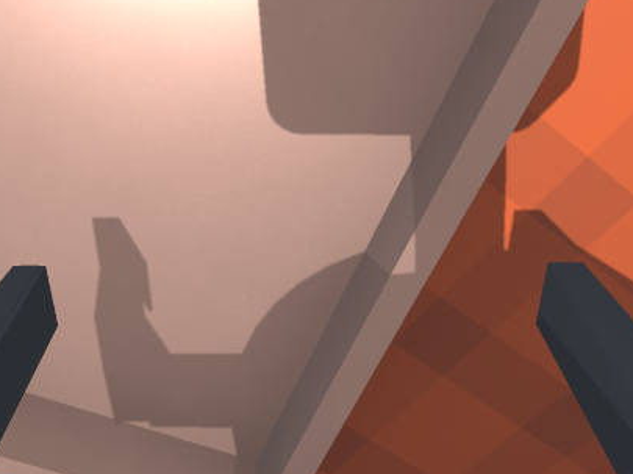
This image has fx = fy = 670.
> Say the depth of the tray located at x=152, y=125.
about 0.116 meters
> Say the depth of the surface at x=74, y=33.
about 0.107 meters
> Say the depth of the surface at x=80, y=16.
about 0.106 meters
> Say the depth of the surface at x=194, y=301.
about 0.133 meters
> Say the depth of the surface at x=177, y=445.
about 0.149 meters
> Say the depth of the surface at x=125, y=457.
about 0.140 meters
